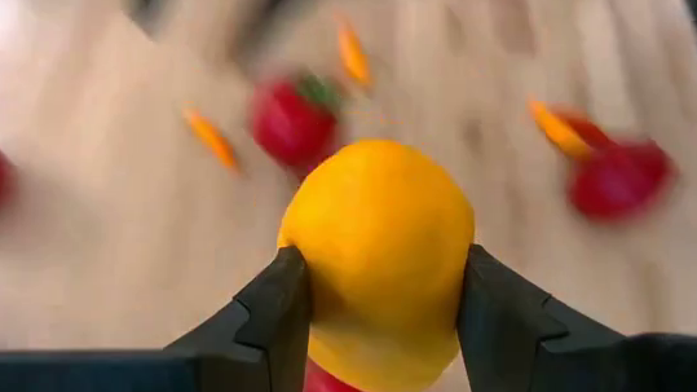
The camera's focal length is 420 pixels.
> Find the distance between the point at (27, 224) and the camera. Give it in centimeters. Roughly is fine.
28 centimetres.
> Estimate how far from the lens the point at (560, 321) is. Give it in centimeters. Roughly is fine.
7 centimetres.
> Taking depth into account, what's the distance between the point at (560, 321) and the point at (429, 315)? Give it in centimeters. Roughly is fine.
3 centimetres.
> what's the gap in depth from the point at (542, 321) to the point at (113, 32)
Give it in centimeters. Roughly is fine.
29 centimetres.
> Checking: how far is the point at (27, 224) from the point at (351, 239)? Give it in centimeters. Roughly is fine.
29 centimetres.
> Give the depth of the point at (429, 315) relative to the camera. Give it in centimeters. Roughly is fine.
10 centimetres.
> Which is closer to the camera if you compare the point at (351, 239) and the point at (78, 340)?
The point at (351, 239).
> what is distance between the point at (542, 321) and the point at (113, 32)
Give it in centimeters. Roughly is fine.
40 centimetres.
